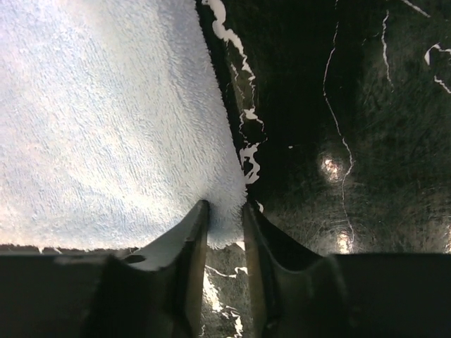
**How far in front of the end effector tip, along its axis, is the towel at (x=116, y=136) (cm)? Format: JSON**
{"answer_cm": 1.8}

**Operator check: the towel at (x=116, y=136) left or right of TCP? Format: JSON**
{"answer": "left"}

